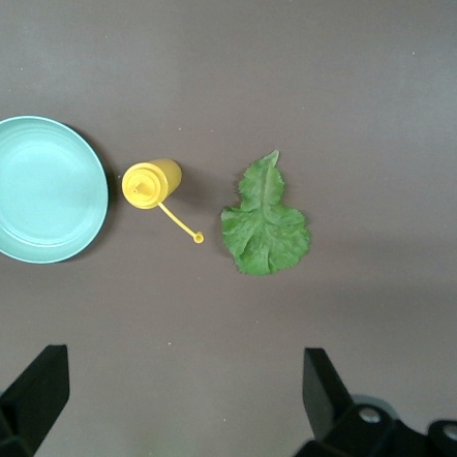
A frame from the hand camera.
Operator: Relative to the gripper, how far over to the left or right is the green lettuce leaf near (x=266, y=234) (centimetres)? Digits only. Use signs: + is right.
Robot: 8.2
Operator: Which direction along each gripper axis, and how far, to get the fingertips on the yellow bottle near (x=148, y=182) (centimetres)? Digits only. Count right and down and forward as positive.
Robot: [-5.4, -6.0, 24.3]
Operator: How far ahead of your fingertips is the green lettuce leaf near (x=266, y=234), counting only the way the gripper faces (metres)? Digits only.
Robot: 0.385
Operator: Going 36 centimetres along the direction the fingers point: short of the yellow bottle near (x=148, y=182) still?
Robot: no
